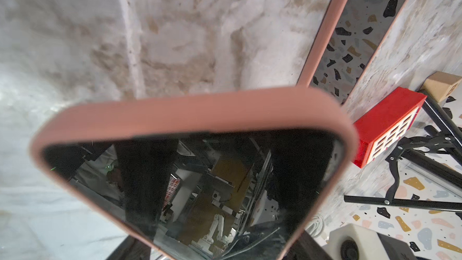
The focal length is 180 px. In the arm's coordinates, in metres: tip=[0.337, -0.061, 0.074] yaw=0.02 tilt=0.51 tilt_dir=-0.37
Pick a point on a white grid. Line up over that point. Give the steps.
White grid: pixel (398, 130)
Where the gripper would land: (182, 158)
Gap right in the image ≈ 0.290 m
Gap up in the image ≈ -0.047 m (measured parallel to the ground, though from here the point appears above the landing spot)
Image right, in the arm's axes = (cos(yaw), sin(yaw)) = (cos(0.02), sin(0.02)) = (1.000, 0.020)
Image up, in the arm's axes = (-sin(yaw), cos(yaw)) = (-0.020, 1.000)
Move = gap right × image right + gap up × image up = 0.290 × (1.000, 0.020) + (-0.047) × (-0.020, 1.000) = (0.291, -0.041) m
Goal = tip + move = (0.337, -0.061) + (0.291, -0.041) = (0.628, -0.102) m
Length of the move = √(0.291² + (-0.041)²) = 0.294 m
Lined up before moving (within 0.02 m)? 0.294 ≥ 0.02, so no
